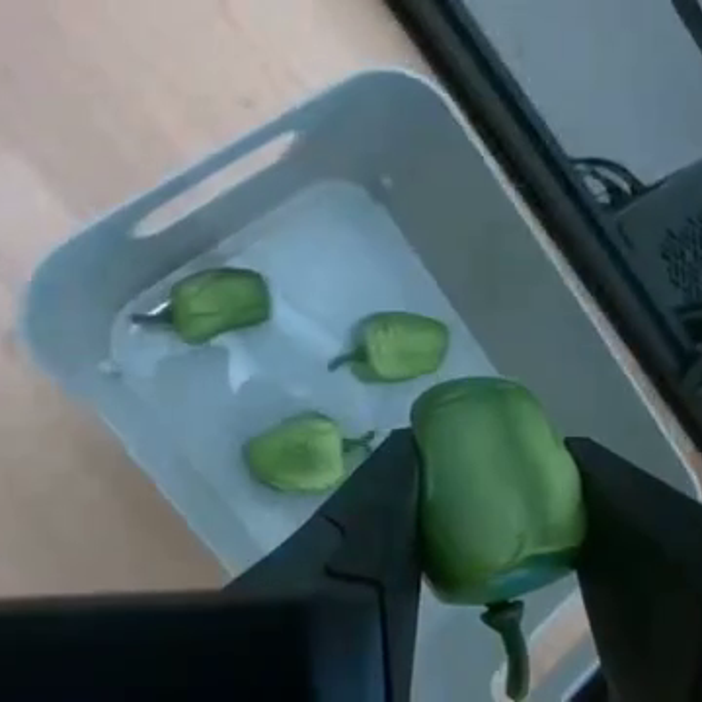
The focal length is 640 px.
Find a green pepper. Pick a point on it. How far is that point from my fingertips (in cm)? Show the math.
Where the fingertips would meet: at (501, 464), depth ≈ 10.9 cm
Green pepper: at (492, 484), depth ≈ 9.3 cm
Ahead = object depth - fingertip depth = 9.3 - 10.9 = -1.6 cm
Right of the fingertips ≈ -0.3 cm
Down from the fingertips ≈ 0.0 cm
Total distance = √(ahead² + right² + down²) = √((-1.6)² + (-0.3)² + 0.0²) = 1.6 cm
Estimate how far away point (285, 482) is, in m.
0.228
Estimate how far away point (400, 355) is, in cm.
24.8
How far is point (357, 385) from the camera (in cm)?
26.1
